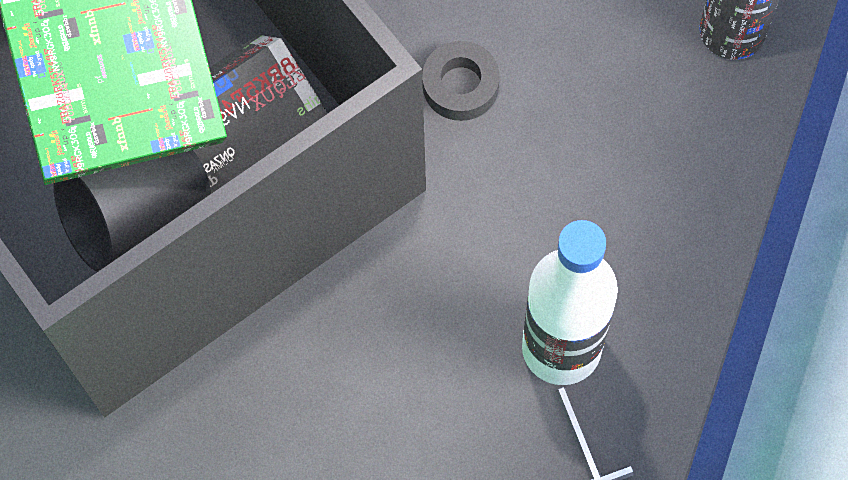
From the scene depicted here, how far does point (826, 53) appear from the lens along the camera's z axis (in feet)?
7.68

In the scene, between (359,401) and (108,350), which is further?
(359,401)

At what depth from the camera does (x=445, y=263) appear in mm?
1412

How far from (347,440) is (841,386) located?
360 mm

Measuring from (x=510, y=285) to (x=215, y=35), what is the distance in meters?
0.31

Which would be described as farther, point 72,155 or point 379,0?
point 379,0

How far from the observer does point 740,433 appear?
6.911 feet

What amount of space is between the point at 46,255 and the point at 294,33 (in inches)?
10.09

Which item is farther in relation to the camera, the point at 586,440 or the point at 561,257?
the point at 586,440

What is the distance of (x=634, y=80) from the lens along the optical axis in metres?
1.46

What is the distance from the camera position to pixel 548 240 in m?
1.42

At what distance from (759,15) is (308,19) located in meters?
0.34

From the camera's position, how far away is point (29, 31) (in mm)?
1232

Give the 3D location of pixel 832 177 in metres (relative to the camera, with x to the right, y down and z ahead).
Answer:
(0.443, -0.068, 2.000)

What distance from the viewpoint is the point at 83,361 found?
1.25 m

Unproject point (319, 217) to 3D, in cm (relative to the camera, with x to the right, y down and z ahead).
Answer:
(-7.5, -1.6, 132.7)

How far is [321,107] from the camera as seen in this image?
4.551 ft
